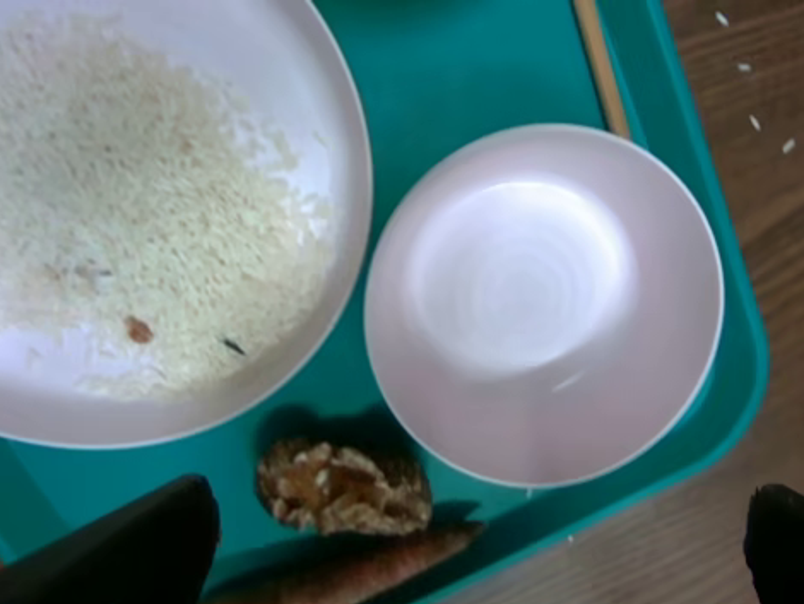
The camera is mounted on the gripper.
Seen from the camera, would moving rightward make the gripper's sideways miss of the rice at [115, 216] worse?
Yes
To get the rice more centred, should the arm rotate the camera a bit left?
Yes
